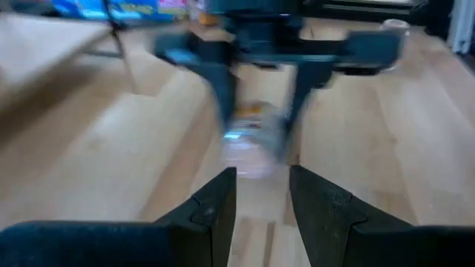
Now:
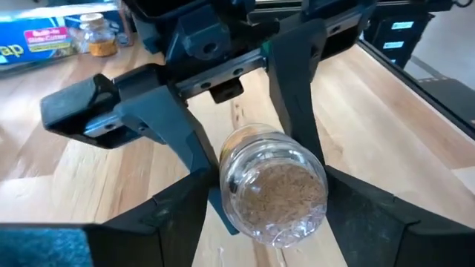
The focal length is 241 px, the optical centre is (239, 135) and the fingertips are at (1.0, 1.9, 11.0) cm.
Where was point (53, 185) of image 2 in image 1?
[158, 98]
